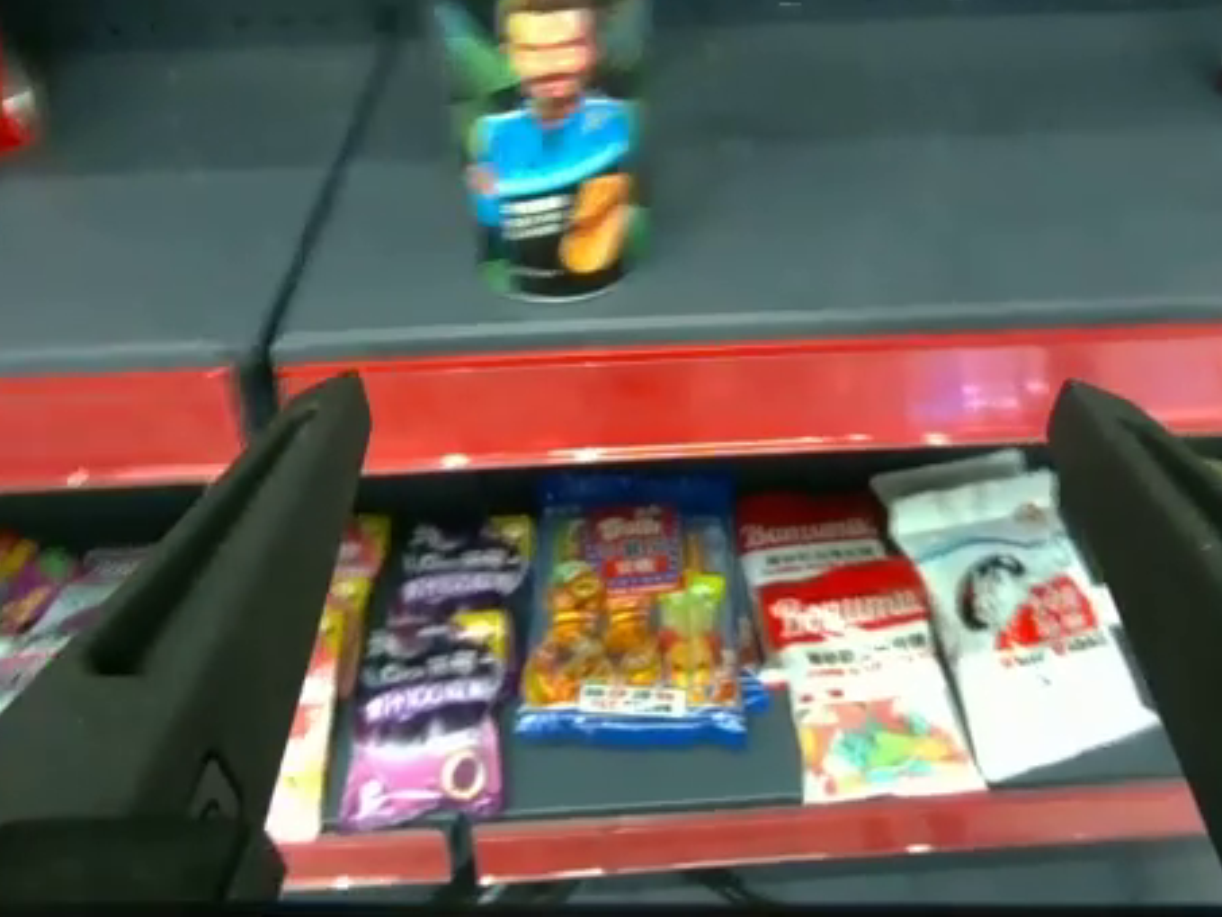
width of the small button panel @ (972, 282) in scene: Not in view
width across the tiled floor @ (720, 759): Not found
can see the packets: Yes
